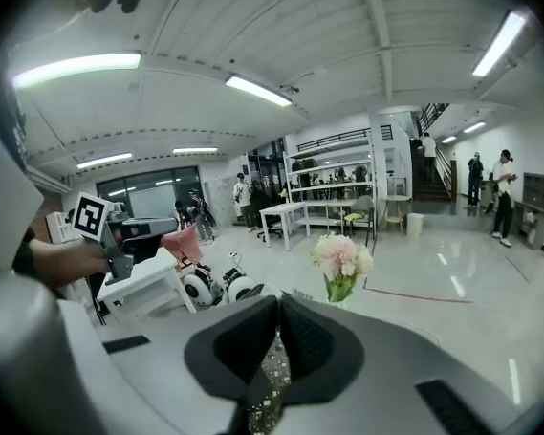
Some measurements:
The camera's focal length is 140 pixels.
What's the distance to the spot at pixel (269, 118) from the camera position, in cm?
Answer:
317.6 centimetres
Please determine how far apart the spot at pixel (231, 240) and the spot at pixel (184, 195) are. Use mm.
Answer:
2829 millimetres
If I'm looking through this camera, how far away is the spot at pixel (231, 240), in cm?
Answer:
362.8 centimetres
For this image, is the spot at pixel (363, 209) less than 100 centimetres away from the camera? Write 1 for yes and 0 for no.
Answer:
0
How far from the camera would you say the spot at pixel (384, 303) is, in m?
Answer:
0.962 metres
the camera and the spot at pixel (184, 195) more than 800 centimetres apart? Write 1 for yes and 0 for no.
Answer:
0
